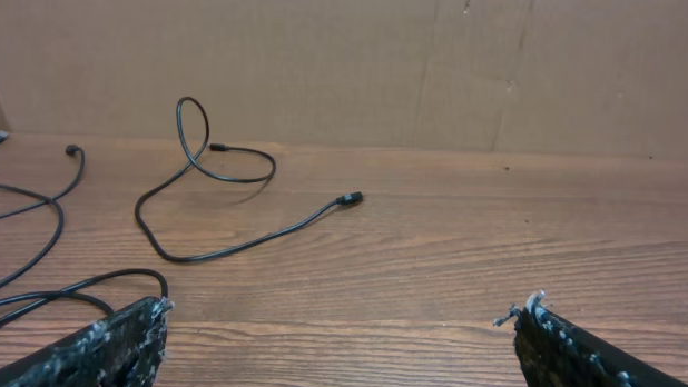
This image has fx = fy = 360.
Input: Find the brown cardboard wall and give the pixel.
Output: [356, 58]
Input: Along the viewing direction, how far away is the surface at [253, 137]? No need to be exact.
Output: 613 mm
